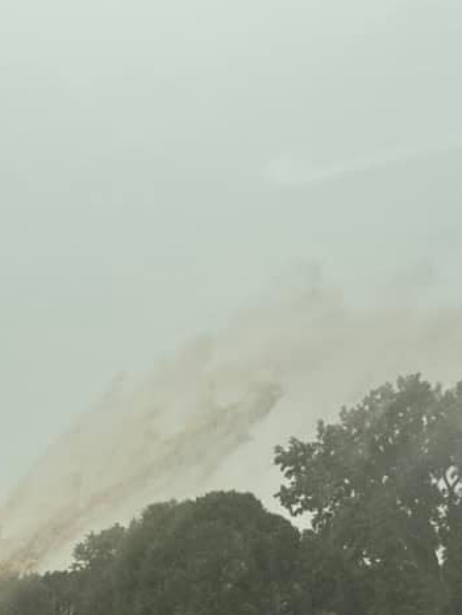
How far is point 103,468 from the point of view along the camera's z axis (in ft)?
118

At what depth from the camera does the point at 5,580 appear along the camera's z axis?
129 ft

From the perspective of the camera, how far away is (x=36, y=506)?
3745 cm

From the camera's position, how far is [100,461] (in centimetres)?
3614

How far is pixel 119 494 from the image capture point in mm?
36061

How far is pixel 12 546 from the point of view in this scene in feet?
124
